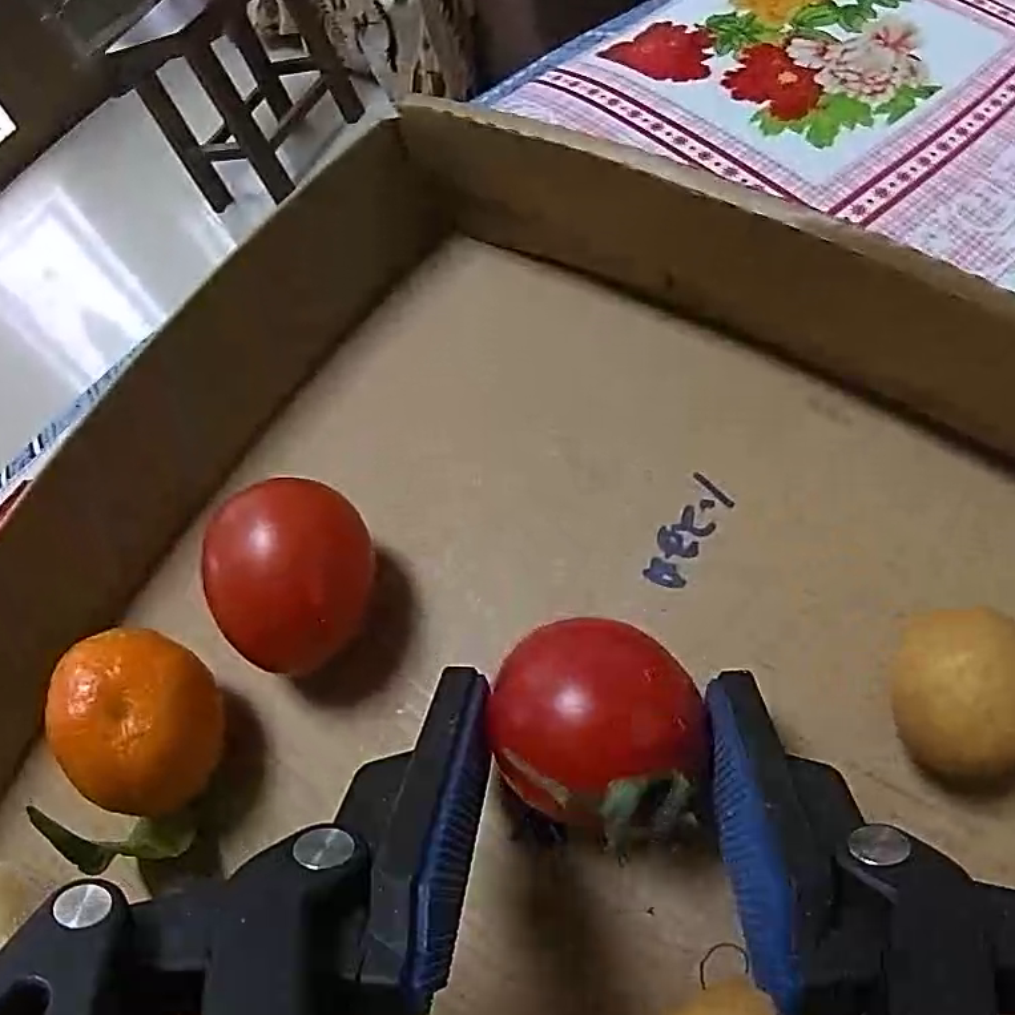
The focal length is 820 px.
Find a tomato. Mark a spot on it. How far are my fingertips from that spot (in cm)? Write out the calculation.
Where the fingertips would meet: pixel (593, 709), depth ≈ 12.9 cm
Tomato: pixel (596, 721), depth ≈ 10.4 cm
Forward = object depth − fingertip depth = 10.4 − 12.9 = -2.5 cm
Right of the fingertips ≈ 0.0 cm
Down from the fingertips ≈ -0.5 cm
Total distance = √(forward² + right² + down²) = √((-2.5)² + 0.0² + (-0.5)²) = 2.5 cm
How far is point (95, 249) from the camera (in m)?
1.824
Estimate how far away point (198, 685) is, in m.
0.129
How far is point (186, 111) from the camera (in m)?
1.910
